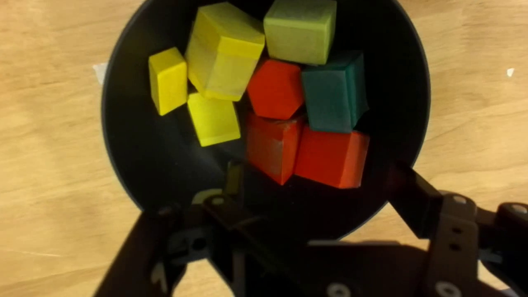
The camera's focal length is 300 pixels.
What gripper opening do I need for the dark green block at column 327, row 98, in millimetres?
38 mm
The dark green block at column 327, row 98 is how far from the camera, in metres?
0.172 m
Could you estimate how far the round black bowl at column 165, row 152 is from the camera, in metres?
0.199 m
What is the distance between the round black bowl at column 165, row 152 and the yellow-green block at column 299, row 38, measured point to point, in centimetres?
11.0 cm
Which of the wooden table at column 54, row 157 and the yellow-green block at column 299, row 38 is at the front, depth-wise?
the yellow-green block
